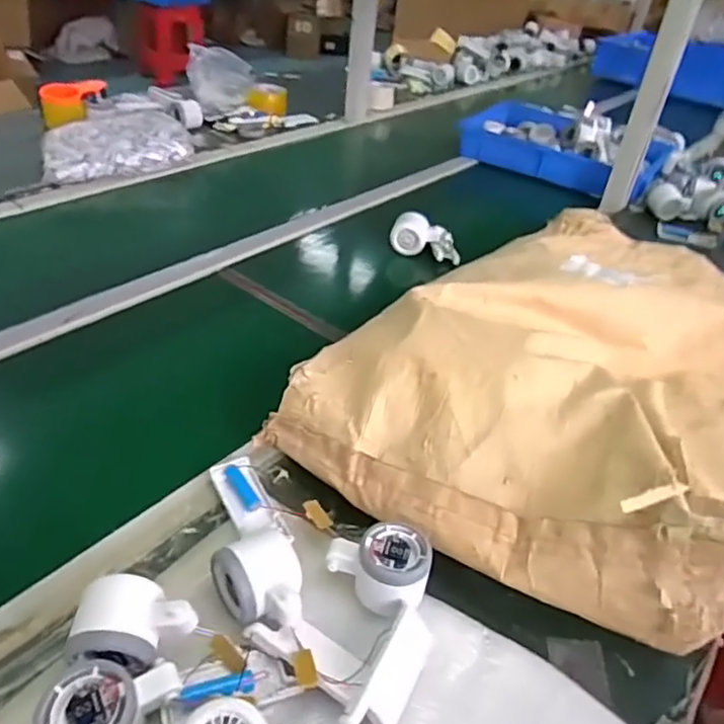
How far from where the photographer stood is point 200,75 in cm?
141.9

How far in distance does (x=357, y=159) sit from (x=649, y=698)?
134.2cm

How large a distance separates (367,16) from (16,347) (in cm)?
111.0

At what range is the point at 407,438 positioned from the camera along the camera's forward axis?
22.39 inches

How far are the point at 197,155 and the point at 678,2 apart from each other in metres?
0.888

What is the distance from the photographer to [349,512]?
589 millimetres

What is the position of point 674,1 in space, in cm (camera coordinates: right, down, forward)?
(51.3, -59.2, 99.8)

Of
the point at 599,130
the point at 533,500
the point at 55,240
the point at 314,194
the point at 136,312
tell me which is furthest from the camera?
the point at 314,194

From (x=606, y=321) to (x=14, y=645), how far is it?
67.5 cm

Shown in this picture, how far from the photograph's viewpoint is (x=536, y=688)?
46.0 centimetres

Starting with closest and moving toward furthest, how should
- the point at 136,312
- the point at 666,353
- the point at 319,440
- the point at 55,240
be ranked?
the point at 319,440, the point at 666,353, the point at 136,312, the point at 55,240

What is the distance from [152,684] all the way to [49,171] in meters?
0.933

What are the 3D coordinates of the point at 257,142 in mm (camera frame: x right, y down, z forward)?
(-230, -485, 1351)

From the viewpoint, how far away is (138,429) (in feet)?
2.713

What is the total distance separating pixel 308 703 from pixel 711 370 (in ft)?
1.917

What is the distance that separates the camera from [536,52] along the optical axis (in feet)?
7.267

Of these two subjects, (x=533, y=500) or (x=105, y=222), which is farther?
(x=105, y=222)

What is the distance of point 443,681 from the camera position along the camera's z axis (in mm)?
457

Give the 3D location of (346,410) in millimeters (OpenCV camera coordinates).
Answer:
(-14, 46, 586)

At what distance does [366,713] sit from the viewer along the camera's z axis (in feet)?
1.360

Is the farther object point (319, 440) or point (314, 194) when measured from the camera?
point (314, 194)

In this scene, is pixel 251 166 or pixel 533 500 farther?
pixel 251 166

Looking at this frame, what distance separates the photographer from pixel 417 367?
60.2cm
